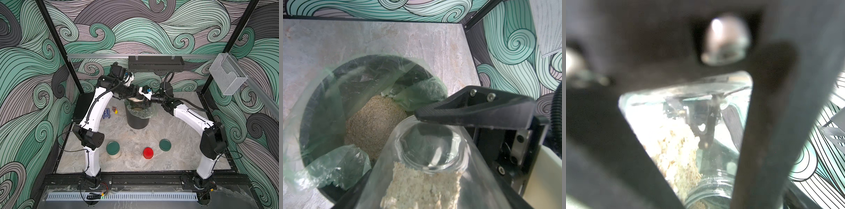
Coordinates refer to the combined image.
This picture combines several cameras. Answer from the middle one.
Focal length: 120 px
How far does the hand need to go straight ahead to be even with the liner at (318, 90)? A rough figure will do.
The fingertips would come level with the liner at (318, 90) after a forward move of 2 inches.
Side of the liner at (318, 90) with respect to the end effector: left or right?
The liner at (318, 90) lies to the gripper's left.
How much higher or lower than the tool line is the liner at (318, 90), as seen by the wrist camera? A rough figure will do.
In the gripper's frame, the liner at (318, 90) sits relative to its pointing line, up or down, at 2 inches up.
